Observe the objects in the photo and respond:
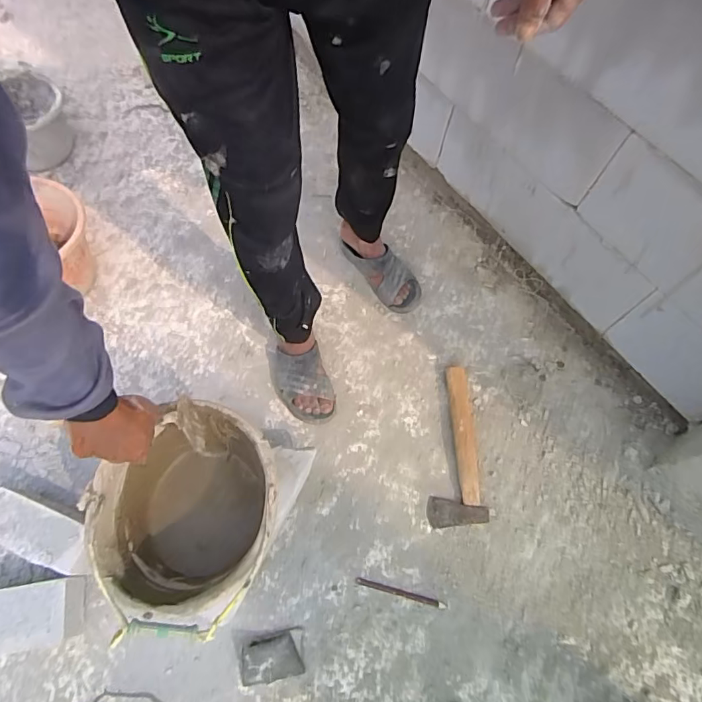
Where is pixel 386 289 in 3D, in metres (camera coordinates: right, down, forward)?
(0.086, -0.150, 1.144)

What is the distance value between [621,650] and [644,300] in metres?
0.692

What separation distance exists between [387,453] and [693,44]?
85.6 cm

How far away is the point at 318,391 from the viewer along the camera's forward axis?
103.9 cm

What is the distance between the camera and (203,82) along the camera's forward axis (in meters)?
0.475

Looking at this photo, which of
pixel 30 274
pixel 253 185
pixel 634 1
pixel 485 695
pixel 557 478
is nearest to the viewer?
pixel 30 274

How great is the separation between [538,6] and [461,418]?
758mm

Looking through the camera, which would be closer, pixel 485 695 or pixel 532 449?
pixel 485 695

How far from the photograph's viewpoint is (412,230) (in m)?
1.288

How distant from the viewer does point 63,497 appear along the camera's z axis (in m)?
0.950

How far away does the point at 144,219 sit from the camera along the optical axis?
1246 mm

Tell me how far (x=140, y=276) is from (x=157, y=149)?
0.419 m

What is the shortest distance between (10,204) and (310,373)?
0.754m

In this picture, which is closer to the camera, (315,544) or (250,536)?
(250,536)

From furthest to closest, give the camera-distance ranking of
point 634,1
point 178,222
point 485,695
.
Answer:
1. point 178,222
2. point 485,695
3. point 634,1

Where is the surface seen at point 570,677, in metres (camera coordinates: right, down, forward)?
(0.415, 0.617, 0.890)

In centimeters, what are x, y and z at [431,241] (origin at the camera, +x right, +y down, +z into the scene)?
(21.8, -29.8, 128.0)

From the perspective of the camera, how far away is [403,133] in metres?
0.787

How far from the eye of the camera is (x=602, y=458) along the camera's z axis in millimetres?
1053

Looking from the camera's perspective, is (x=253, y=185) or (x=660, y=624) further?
(x=660, y=624)

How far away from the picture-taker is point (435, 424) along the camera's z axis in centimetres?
105.7

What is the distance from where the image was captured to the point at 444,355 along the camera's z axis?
3.715 feet

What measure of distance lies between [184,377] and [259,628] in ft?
1.756
